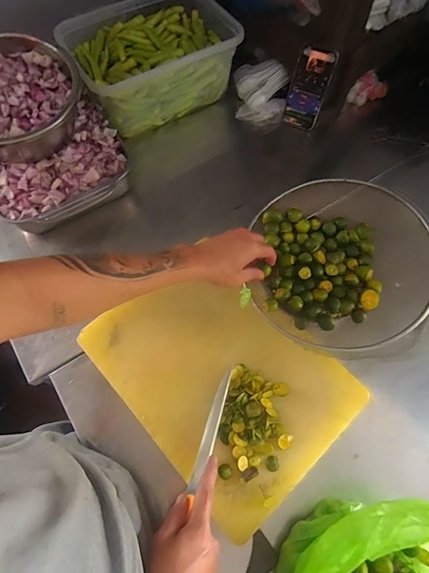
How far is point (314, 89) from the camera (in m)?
0.768
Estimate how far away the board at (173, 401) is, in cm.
55.8
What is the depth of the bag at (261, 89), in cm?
84.1
